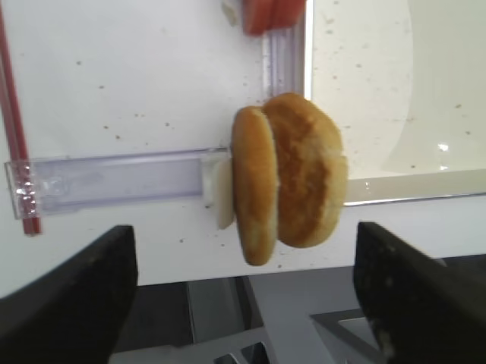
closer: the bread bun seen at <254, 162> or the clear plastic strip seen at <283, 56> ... The bread bun.
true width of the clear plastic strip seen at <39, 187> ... 0.033 meters.
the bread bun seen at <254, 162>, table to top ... 0.091 meters.
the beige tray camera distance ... 0.251 meters.
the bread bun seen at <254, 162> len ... 0.079 meters.
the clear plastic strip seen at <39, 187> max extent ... 0.124 meters.
